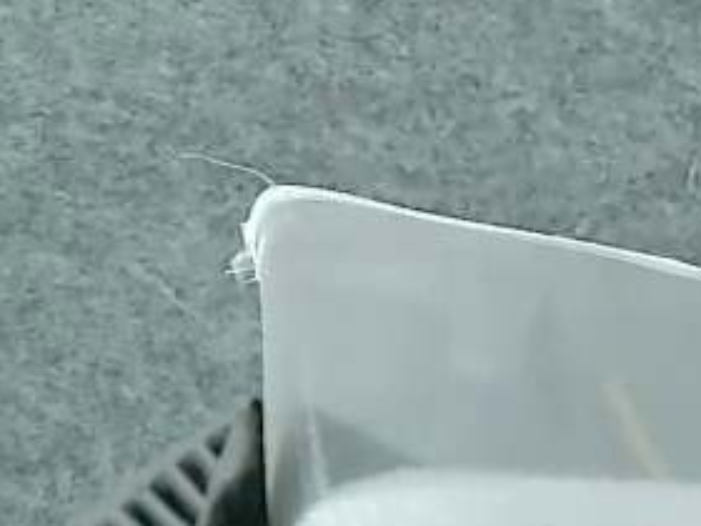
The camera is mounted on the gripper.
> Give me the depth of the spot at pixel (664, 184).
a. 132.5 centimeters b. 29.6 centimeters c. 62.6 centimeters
b. 29.6 centimeters
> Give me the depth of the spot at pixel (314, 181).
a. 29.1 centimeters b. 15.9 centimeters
a. 29.1 centimeters
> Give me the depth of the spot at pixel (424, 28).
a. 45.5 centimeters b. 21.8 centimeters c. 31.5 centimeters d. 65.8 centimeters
c. 31.5 centimeters
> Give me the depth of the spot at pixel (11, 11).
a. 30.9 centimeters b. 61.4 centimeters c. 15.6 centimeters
a. 30.9 centimeters
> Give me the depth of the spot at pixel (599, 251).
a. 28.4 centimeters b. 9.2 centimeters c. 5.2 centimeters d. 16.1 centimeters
a. 28.4 centimeters
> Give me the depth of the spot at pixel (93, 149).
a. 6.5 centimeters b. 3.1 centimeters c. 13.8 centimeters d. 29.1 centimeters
d. 29.1 centimeters
